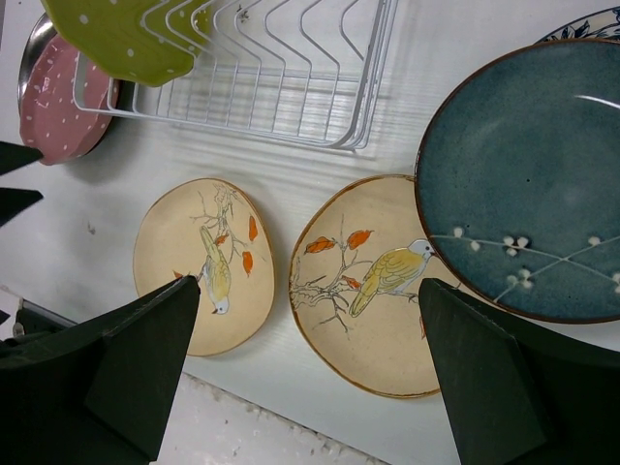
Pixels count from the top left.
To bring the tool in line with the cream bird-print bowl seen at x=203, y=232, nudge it left.
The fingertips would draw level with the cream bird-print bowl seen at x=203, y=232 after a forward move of 21.2 centimeters.
